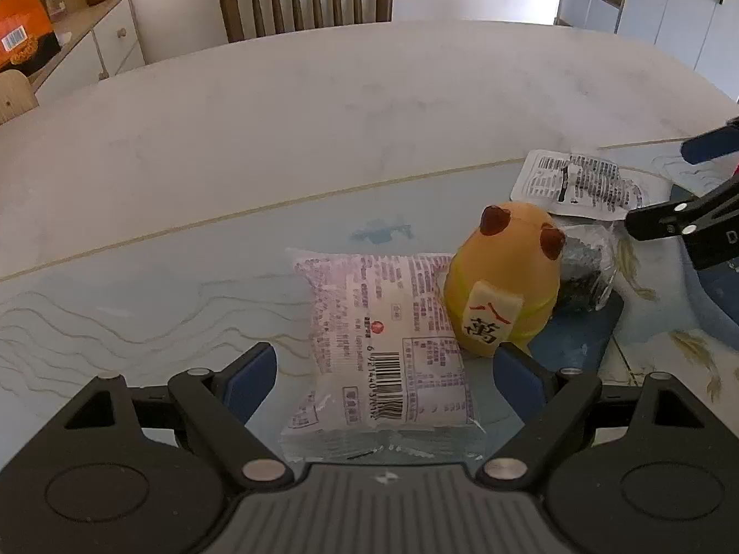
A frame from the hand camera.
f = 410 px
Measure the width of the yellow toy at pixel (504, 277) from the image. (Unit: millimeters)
Just about 44 millimeters.

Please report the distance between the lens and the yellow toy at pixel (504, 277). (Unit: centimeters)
The camera is 14.3 centimeters from the yellow toy at pixel (504, 277).

